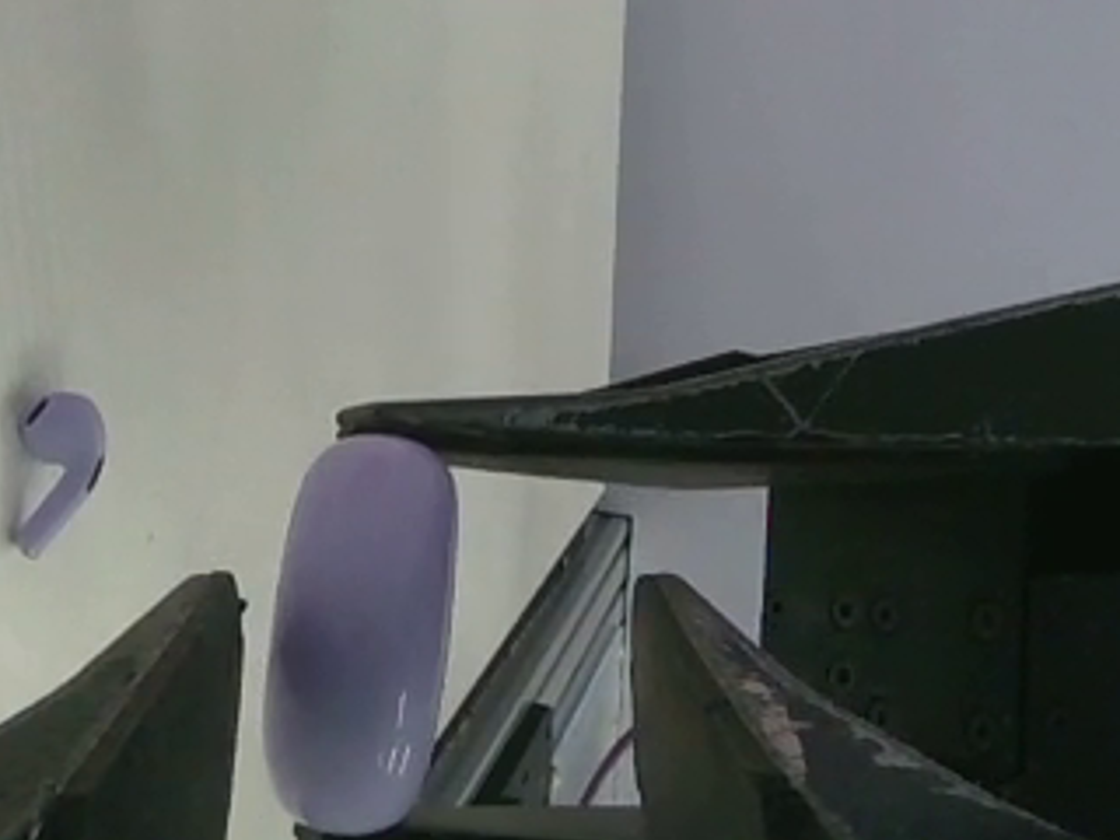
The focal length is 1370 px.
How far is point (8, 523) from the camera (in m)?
0.266
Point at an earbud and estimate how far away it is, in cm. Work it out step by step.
Location: (61, 432)
Edge pixels: (58, 534), (62, 394)
Span in pixels = √((62 − 58)² + (534 − 394)²) = 140 px
Real span ≈ 2.7 cm
Depth = focal length × real span ÷ span in pixels = 1370 × 2.7 ÷ 140 = 26.4 cm
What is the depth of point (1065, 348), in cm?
15.6
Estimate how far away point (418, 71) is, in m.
0.444
